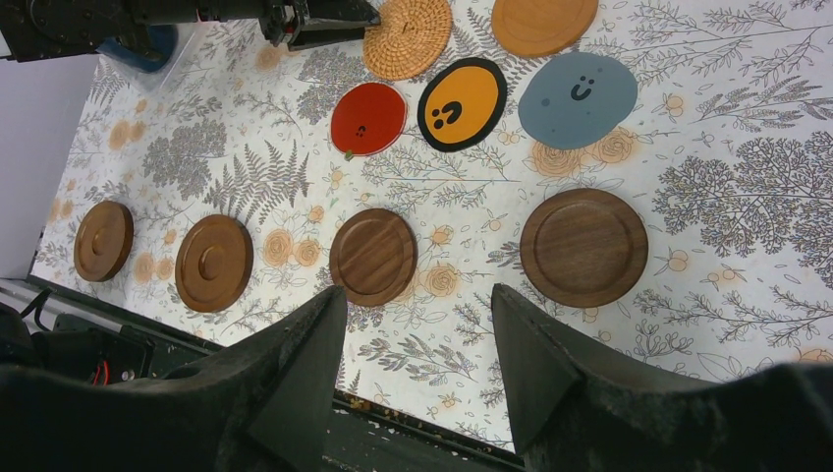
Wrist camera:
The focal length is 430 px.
Input: Which way, up or down in the image, would the dark wooden coaster at (215,258) have to slide to end up at the ringed mid-brown coaster at (536,25)?
Output: Up.
Input: Which way must the dark wooden coaster at (215,258) move to reach the ringed mid-brown coaster at (536,25), left or right?
Output: Right.
Input: in this photo, which way does the ringed mid-brown coaster at (536,25) have to slide to end up at the woven coaster at (406,43): right or left?
Output: Left.
Input: Quick check: if the gripper pushes 10 centimetres straight ahead, do the fingertips stop short of the ringed mid-brown coaster at (536,25)? True or false?
Output: True.
Input: Relative to the woven coaster at (406,43), is the dark wooden coaster at (215,258) up or down in the image?
Output: Down.
